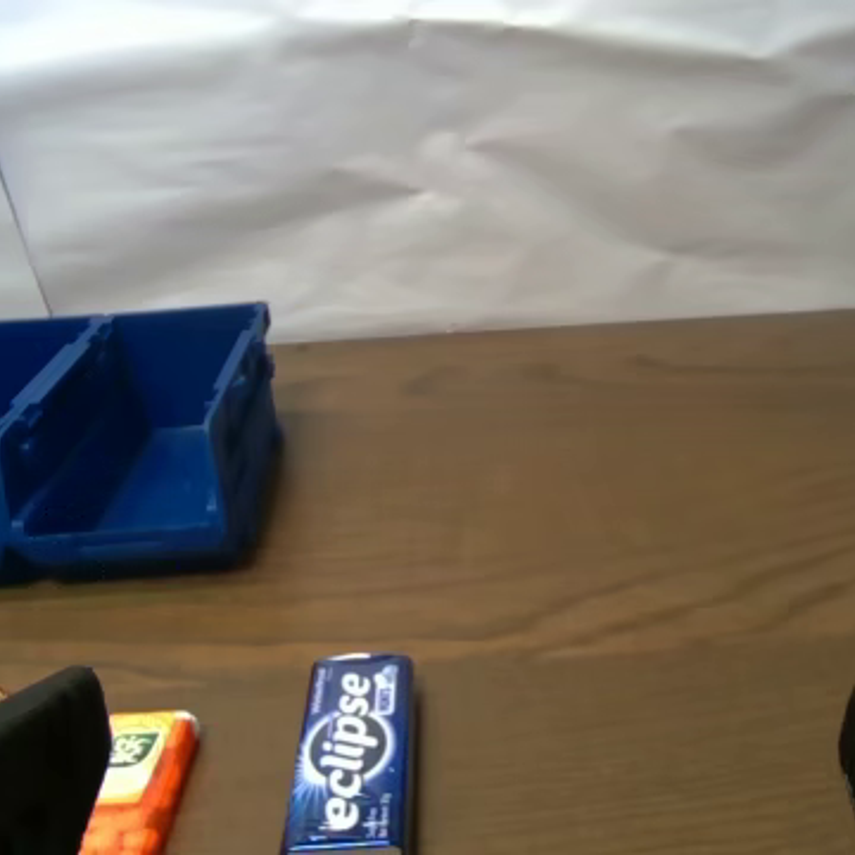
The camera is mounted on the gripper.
**The gripper should point straight at the blue pack near column 355, row 761. How far must it move in each in-plane direction? (in inches)**
left: 1.7 in and down: 5.7 in

**How far forward must the end effector still travel before its fingertips come level with the blue pack near column 355, row 761? (in inches)**
about 4.0 in

